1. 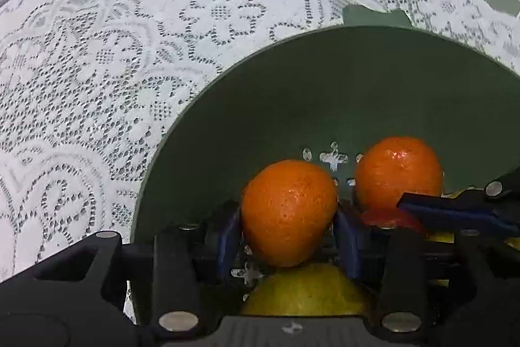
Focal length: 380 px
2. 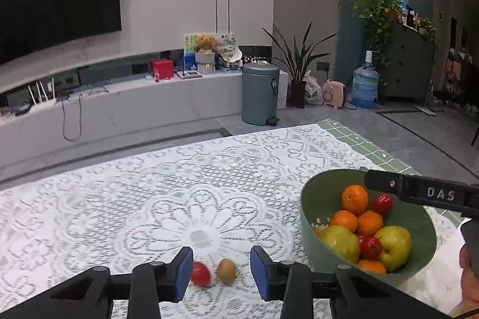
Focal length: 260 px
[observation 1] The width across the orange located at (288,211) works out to 36 mm.
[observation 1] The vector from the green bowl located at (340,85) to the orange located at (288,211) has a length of 79 mm.
